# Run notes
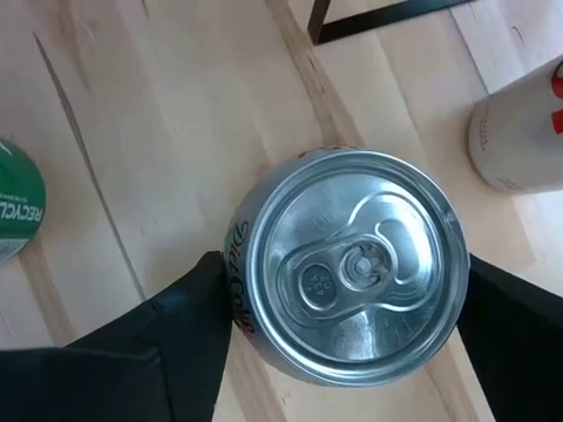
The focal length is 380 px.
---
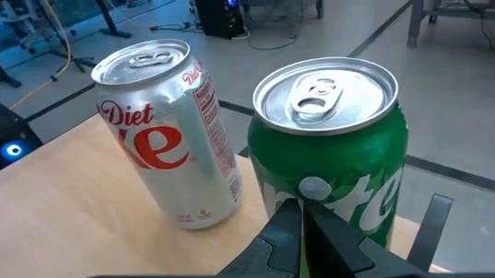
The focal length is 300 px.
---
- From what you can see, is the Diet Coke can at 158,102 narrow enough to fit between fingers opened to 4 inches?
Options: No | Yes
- Yes
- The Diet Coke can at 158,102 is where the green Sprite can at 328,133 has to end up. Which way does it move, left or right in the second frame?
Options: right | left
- left
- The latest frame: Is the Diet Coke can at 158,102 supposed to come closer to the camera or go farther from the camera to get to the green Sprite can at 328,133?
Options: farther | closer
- closer
